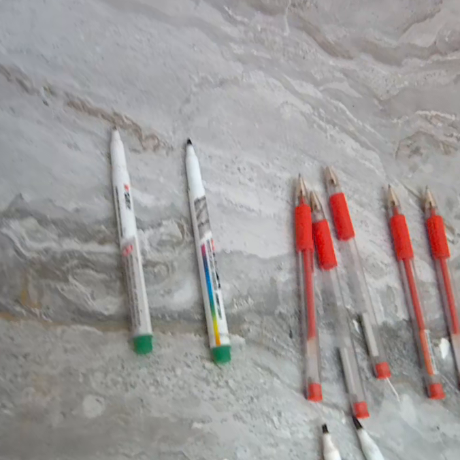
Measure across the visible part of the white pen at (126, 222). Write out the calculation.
Physical size ≈ 13.0 cm
Edge pixels: (114, 129), (144, 354)
Apparent size = sqrt((144 - 114)^2 + (354 - 129)^2) = 227 px
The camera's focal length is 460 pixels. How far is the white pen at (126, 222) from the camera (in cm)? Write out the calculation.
Depth = focal length * physical size / apparent size = 460 * 13.0 / 227 = 26.3 cm
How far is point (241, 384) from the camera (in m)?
0.246
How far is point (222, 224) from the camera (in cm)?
28.2
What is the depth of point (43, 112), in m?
0.279
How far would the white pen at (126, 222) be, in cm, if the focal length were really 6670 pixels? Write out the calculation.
Depth = focal length * physical size / apparent size = 6670 * 13.0 / 227 = 382.0 cm
